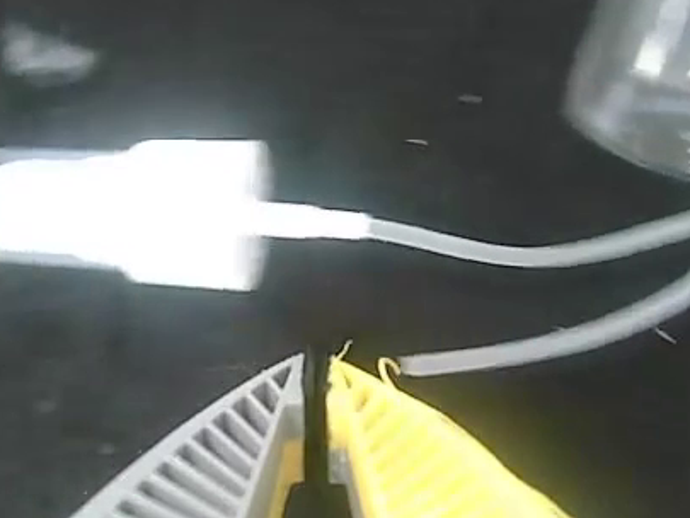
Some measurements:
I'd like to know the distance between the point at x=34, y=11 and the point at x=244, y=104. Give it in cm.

4.3 cm

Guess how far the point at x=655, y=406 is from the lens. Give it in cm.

14.0 cm

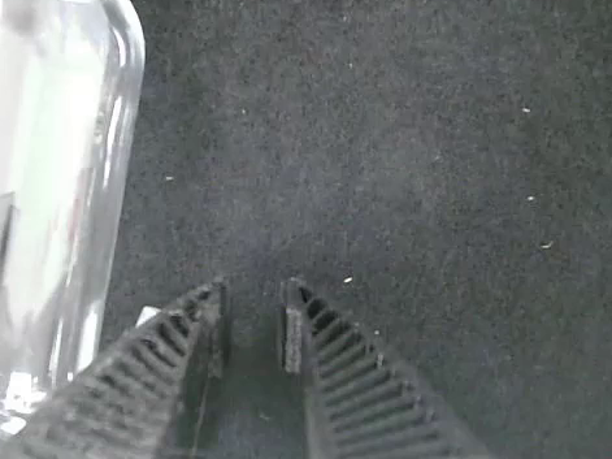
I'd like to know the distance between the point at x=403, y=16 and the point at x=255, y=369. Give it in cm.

9.1 cm

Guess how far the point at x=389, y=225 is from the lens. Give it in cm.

14.2 cm

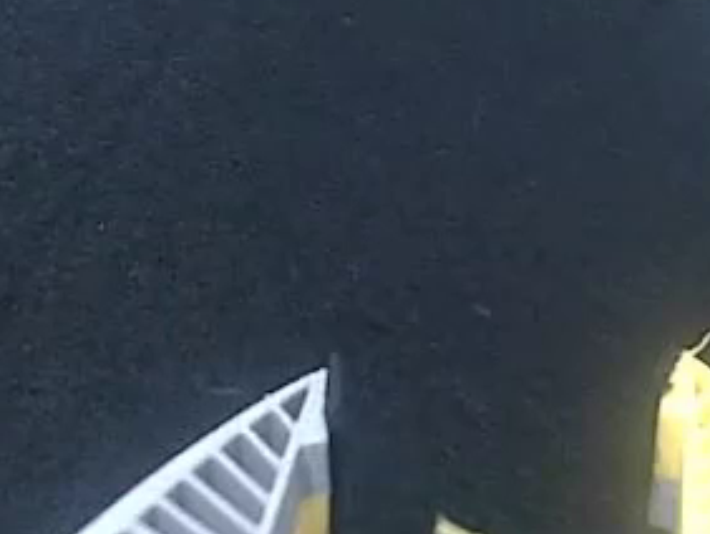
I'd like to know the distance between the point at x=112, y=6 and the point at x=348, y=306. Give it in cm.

13.3 cm

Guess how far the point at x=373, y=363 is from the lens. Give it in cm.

28.9 cm

